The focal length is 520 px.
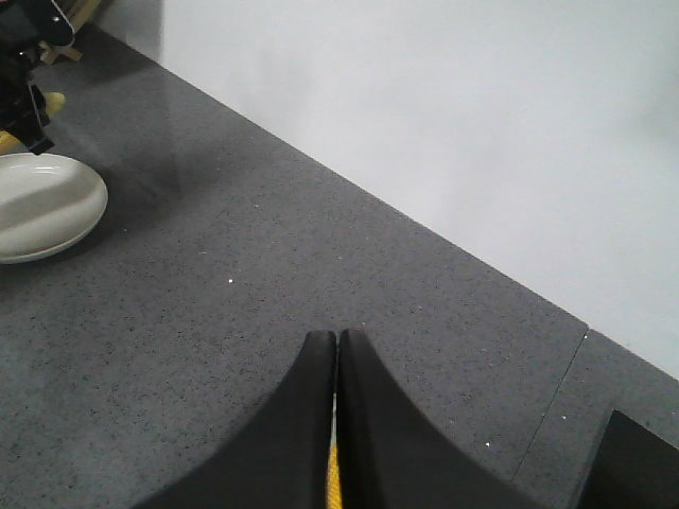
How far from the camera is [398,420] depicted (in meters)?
0.079

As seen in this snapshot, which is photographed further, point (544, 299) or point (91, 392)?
point (544, 299)

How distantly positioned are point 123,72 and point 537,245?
75.4 centimetres

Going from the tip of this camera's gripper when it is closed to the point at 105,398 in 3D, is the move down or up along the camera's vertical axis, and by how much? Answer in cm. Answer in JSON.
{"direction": "down", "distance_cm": 12.0}

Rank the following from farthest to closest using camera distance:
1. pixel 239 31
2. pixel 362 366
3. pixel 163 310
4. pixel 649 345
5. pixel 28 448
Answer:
pixel 239 31 > pixel 649 345 > pixel 163 310 > pixel 28 448 > pixel 362 366

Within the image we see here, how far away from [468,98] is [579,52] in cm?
13.3

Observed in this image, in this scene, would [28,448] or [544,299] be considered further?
[544,299]

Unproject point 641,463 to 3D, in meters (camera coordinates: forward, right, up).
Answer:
(0.522, 0.303, -0.227)

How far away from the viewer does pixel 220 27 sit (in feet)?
2.716

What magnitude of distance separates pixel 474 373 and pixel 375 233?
0.232 metres

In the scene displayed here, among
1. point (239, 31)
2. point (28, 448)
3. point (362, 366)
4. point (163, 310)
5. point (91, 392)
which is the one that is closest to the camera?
point (362, 366)

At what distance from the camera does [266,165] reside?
2.622 feet

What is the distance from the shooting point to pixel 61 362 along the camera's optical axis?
509 millimetres

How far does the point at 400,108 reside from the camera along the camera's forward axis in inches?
27.26

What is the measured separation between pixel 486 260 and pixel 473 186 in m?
0.109

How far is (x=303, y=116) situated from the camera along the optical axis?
0.809 m

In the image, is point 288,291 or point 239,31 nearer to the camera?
point 288,291

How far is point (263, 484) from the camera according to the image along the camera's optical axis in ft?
0.202

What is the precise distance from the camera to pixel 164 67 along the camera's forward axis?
0.966 metres

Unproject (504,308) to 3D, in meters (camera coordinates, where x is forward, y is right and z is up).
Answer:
(0.650, 0.209, -0.089)

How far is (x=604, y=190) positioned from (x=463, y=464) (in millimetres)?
591

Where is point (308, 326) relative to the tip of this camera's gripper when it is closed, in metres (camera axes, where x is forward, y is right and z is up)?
(0.466, -0.032, -0.071)

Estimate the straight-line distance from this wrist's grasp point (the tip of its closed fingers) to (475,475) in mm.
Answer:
58

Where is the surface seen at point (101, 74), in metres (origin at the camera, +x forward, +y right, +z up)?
(0.921, -0.410, 0.283)

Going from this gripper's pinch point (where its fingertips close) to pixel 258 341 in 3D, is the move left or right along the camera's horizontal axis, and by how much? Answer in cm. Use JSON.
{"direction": "left", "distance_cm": 8.4}

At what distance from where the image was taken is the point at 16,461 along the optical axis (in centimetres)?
43.6

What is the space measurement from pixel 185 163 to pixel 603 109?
0.550 m
